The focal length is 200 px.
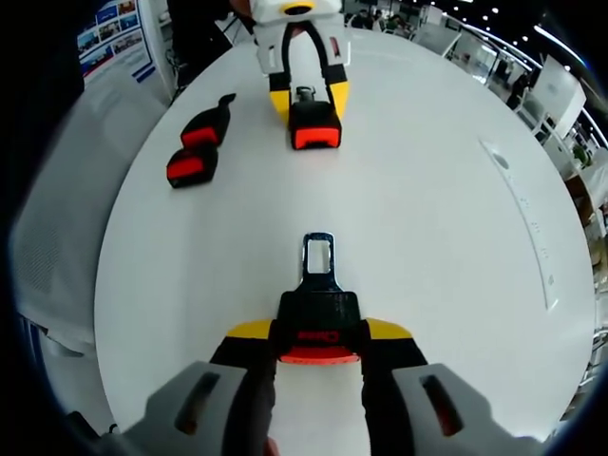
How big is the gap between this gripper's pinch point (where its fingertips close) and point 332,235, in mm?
67

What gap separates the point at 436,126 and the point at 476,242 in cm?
18.7

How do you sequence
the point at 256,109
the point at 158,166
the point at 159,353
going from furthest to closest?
the point at 256,109
the point at 158,166
the point at 159,353

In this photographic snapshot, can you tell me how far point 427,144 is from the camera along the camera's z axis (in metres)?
0.20

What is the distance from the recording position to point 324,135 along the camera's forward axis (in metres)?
0.18

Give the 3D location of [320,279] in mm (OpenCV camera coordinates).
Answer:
(6, 32, 132)

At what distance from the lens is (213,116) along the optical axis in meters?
0.19

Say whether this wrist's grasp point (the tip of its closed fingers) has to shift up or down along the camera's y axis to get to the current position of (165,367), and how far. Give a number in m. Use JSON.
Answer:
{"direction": "down", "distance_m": 0.049}

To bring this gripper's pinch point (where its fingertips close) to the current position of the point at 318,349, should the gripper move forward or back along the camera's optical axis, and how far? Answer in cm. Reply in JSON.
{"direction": "back", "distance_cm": 2.7}

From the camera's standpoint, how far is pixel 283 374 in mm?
110

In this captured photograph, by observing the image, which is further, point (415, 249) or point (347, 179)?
point (347, 179)

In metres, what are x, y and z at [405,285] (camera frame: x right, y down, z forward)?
(0.070, 0.040, 0.135)

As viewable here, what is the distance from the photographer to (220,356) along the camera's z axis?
0.218 feet

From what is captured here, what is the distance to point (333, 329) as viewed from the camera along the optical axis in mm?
101

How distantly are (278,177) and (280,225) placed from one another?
0.166 feet

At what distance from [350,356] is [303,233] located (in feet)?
0.31

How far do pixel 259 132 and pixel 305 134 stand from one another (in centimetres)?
6.9

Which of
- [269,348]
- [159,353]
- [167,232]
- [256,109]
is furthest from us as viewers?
[256,109]

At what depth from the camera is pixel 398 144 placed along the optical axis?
0.20 meters

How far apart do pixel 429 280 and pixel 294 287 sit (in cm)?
10.6

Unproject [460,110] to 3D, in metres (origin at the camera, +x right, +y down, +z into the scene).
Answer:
(0.306, -0.250, 0.270)

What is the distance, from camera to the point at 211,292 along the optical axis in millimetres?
134

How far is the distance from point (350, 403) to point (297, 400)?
36 millimetres

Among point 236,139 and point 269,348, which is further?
point 236,139

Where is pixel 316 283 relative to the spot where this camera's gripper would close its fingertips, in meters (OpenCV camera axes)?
(0.000, -0.028, 0.004)

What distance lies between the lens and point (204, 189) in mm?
176
